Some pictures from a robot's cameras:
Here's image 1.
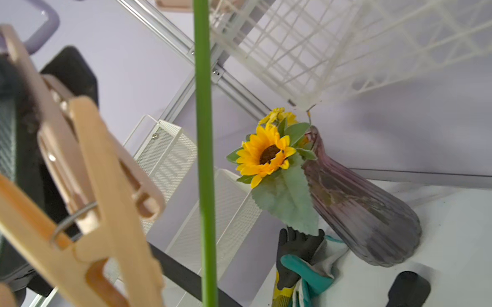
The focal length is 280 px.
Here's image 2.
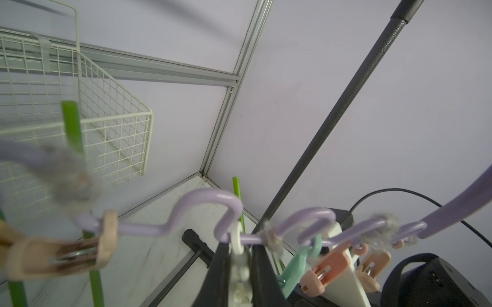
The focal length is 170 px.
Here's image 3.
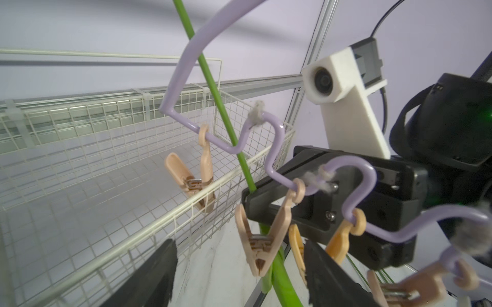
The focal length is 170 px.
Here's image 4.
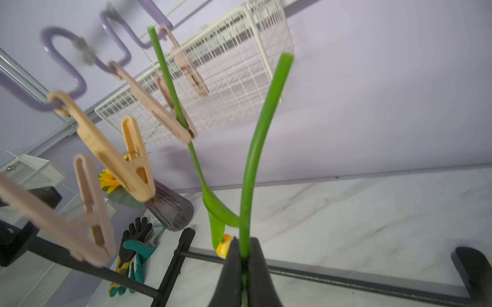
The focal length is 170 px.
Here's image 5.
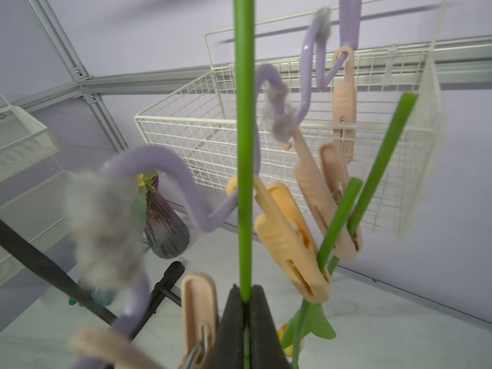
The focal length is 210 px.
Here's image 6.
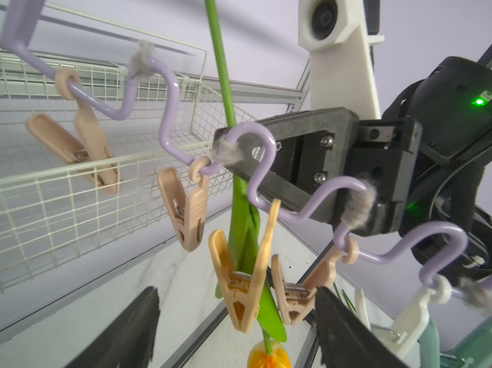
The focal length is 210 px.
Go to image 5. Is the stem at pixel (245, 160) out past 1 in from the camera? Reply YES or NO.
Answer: YES
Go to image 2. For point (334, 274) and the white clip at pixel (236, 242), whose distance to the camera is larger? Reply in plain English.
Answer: I think point (334, 274).
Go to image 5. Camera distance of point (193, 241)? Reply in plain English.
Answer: About 23 in from the camera.
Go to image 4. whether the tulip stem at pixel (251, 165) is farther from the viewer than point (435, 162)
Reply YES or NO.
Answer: NO
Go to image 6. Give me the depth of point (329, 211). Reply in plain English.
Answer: 5 in or so.
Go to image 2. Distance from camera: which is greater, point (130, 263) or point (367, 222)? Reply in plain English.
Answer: Point (130, 263), it's more distant.
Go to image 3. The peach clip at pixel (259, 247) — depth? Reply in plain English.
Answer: 5 in.
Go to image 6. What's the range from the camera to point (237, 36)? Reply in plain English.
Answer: I'd estimate 14 in.
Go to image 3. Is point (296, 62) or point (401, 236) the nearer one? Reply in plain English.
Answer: Point (401, 236) is closer.
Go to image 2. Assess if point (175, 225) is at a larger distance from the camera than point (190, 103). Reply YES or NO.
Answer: NO
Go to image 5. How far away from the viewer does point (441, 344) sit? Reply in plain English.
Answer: It's about 13 in away.
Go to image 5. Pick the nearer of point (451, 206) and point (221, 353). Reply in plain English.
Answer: Point (221, 353) is the nearer one.
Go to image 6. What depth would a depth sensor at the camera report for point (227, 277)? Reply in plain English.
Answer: Around 4 in.
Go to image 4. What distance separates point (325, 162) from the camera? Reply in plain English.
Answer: It's about 17 in away.
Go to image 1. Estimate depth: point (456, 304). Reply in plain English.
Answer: The depth is 14 in.
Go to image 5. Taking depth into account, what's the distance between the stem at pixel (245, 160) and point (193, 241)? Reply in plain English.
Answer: Somewhere around 23 in.
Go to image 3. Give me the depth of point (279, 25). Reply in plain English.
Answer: It's roughly 15 in from the lens.
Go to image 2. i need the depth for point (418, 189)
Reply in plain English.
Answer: That's 18 in.
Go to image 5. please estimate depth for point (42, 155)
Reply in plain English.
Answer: Roughly 17 in from the viewpoint.
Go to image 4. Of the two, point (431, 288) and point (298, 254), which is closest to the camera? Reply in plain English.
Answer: Point (431, 288) is nearer.
